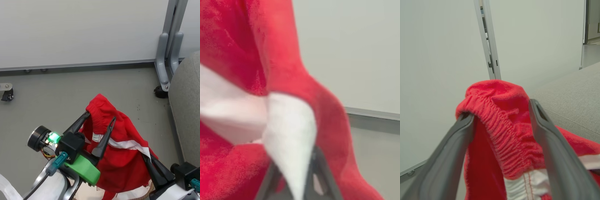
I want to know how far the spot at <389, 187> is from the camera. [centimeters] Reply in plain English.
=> About 76.6 cm from the camera.
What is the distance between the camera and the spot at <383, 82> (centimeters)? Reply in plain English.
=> Close to 86.3 cm.
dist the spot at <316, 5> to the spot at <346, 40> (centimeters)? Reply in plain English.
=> Around 11.4 cm, point to point.
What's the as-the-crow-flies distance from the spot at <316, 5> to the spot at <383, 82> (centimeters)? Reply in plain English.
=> My estimate is 26.2 cm.
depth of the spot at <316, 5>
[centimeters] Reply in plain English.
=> I'd estimate 84.8 cm.
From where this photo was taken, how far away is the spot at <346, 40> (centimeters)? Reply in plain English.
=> It's roughly 85.5 cm from the lens.
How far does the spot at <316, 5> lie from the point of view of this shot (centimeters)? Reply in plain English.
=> It's roughly 84.9 cm from the lens.
